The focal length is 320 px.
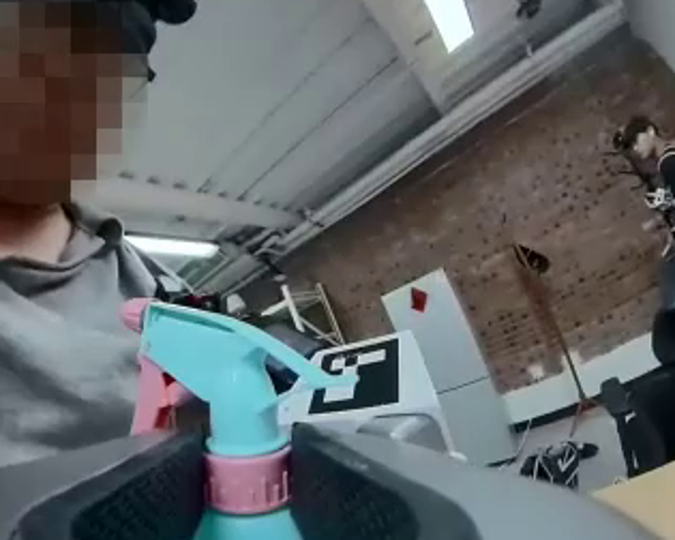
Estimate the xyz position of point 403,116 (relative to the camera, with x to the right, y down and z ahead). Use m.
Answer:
(0.660, -1.406, 2.920)

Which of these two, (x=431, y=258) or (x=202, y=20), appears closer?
(x=202, y=20)

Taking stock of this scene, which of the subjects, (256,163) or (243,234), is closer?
(256,163)

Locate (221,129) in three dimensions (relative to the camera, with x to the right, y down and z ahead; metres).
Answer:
(-0.794, -1.024, 2.108)

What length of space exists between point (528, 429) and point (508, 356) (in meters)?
0.631

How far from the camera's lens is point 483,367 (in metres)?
2.339

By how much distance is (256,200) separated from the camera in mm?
3211

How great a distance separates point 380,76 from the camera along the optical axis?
2.312 metres

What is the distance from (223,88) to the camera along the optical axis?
5.890 ft

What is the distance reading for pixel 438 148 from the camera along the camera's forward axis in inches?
116.48

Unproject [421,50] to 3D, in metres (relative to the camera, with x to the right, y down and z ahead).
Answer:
(0.693, -1.610, 2.202)

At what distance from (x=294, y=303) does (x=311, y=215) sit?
92.7 cm

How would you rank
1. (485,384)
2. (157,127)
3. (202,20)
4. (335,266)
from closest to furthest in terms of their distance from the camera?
(202,20), (157,127), (485,384), (335,266)

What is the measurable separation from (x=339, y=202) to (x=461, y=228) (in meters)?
1.149

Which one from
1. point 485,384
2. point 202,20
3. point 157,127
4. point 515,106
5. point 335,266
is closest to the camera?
point 202,20

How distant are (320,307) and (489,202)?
2027mm

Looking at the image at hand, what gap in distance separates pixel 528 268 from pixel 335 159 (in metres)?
1.954

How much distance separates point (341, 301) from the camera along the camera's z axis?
359.1 cm

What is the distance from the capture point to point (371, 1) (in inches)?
57.19

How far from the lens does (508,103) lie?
2.770 m

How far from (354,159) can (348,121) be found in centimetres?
62.9

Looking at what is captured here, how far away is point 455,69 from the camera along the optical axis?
2572 mm

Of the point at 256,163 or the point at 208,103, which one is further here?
the point at 256,163
